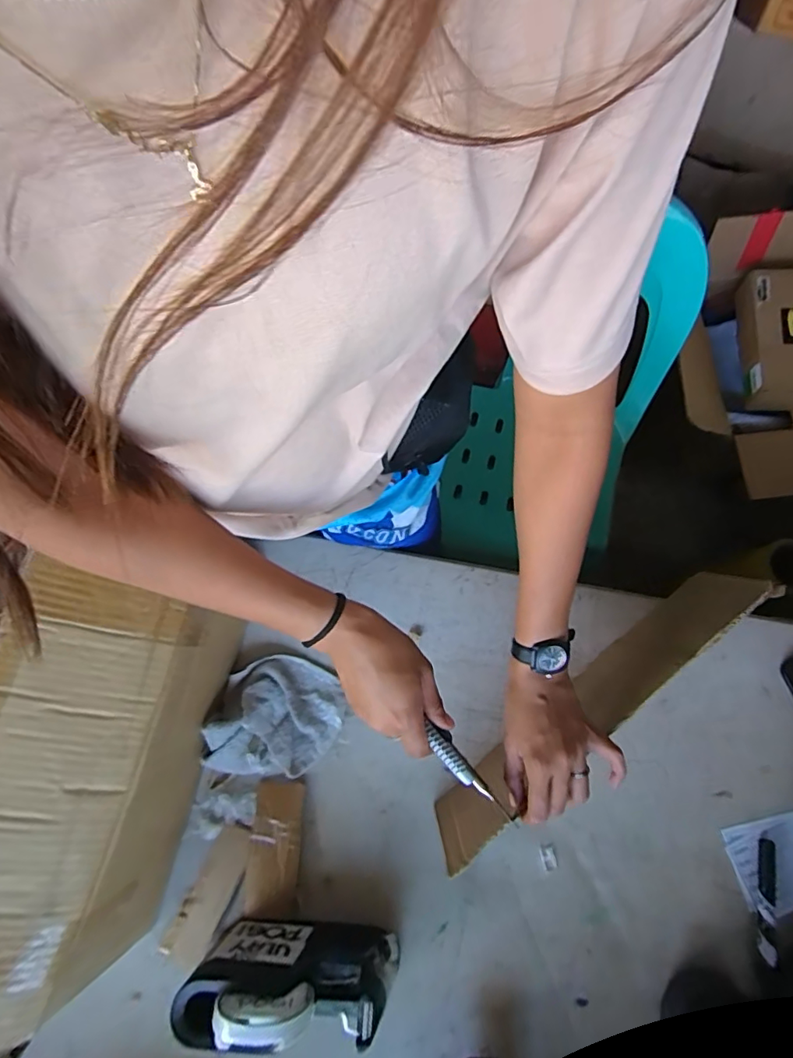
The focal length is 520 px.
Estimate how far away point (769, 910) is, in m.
0.570
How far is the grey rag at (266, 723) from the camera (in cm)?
59.2
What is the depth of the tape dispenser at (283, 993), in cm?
50.7
